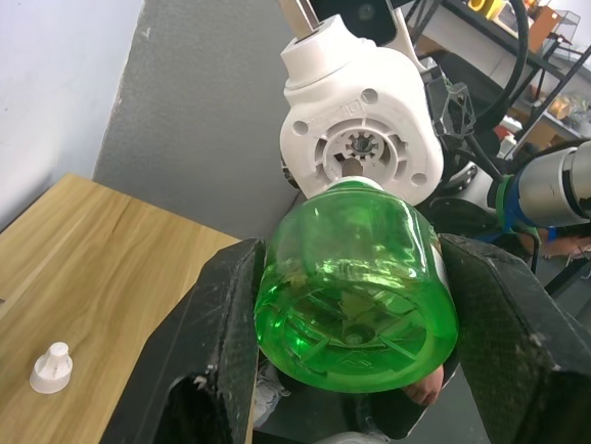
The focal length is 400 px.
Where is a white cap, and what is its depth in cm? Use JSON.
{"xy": [51, 366], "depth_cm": 30.8}
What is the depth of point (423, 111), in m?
0.13
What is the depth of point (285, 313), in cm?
8.6
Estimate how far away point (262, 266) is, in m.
0.10
